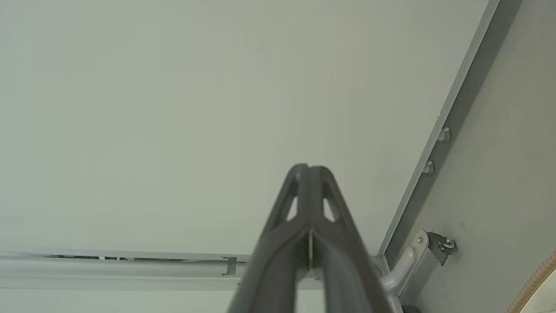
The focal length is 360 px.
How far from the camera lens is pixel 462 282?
718mm

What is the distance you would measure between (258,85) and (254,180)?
23.4 cm

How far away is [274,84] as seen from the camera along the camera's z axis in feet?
2.184

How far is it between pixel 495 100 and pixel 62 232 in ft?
3.229

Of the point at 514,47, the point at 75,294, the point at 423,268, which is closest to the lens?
the point at 514,47

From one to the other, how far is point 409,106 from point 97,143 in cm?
62.9

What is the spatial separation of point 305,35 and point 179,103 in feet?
0.885

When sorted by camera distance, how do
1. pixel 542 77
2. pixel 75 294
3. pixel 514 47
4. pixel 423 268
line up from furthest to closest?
pixel 423 268 → pixel 75 294 → pixel 514 47 → pixel 542 77

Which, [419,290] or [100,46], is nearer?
[100,46]

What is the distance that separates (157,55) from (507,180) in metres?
0.664

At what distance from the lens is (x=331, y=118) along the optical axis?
0.712 meters

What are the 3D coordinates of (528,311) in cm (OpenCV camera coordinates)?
(30.0, 18.7, 40.6)

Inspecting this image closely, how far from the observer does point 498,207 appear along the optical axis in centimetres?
63.5

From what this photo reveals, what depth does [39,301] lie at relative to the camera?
2.358 feet

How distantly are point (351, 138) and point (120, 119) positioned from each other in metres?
0.462

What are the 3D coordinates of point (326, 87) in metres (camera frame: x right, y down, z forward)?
(0.095, -0.133, 0.672)

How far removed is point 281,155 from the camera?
76.3 centimetres

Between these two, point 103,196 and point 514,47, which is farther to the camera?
point 103,196

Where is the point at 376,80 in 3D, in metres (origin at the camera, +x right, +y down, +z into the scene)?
(0.189, -0.146, 0.666)

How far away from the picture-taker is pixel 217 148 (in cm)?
74.5

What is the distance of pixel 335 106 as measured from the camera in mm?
696

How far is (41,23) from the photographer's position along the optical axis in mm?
576

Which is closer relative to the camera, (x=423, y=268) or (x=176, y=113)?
(x=176, y=113)
